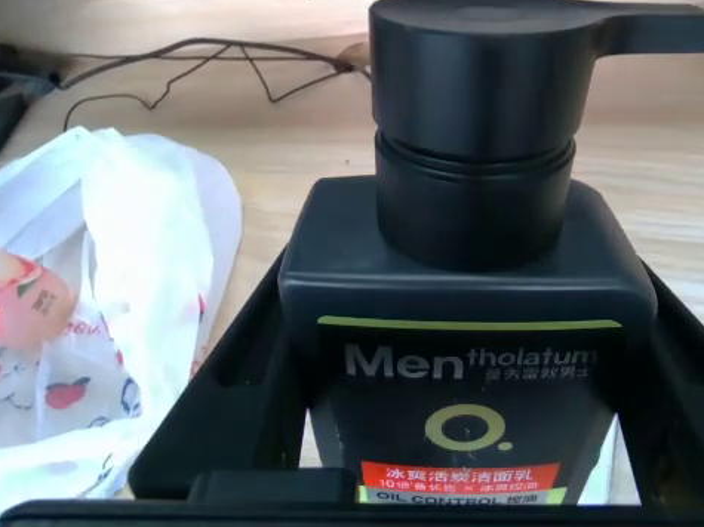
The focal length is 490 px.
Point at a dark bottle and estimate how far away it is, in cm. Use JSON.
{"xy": [470, 298], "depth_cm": 8.2}
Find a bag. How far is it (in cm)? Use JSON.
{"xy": [104, 207], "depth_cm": 34.6}
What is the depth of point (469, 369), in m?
0.089
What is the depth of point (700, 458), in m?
0.070
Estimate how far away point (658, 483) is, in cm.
8.2
